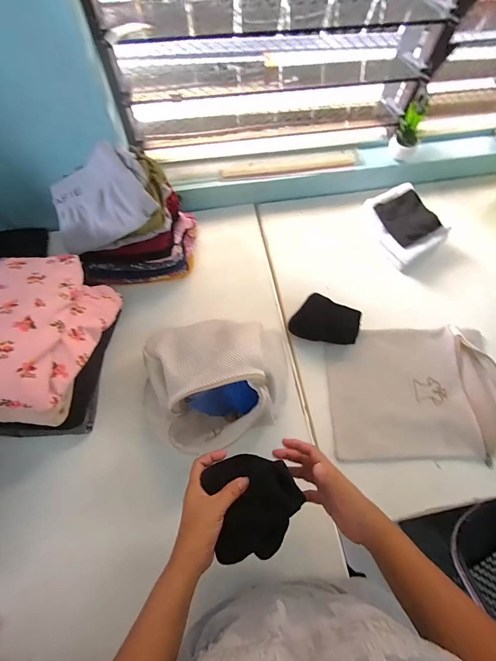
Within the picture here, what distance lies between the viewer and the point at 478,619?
306mm

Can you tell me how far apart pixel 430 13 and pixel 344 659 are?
35.50 inches

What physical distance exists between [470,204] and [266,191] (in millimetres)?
505

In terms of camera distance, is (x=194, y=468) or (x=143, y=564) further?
(x=143, y=564)

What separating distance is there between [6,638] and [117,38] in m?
0.89

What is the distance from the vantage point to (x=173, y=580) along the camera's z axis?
0.34 meters

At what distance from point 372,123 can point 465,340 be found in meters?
0.55

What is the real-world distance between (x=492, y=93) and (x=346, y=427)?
922mm

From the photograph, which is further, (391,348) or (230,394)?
(391,348)

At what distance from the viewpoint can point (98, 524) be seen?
1.992 ft

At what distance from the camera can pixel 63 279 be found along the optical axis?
489mm

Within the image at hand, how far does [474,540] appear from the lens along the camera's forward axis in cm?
112.5

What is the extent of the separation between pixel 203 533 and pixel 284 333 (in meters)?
0.38

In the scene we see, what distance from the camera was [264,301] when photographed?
66.6 cm

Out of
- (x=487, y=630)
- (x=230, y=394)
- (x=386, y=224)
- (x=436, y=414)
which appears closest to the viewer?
(x=487, y=630)

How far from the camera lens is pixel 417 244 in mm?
671

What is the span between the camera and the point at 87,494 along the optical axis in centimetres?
61.1

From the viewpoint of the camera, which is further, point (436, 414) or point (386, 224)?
point (386, 224)

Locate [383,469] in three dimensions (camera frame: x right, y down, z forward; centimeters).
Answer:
(24.0, 24.7, 56.2)

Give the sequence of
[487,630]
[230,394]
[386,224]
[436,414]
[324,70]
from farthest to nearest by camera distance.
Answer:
[324,70] > [386,224] > [436,414] > [230,394] > [487,630]

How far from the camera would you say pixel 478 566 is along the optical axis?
3.524ft

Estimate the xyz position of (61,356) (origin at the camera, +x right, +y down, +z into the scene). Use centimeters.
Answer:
(-26.6, 3.7, 45.3)

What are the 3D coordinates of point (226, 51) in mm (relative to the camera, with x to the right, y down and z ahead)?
(-41, -515, 588)
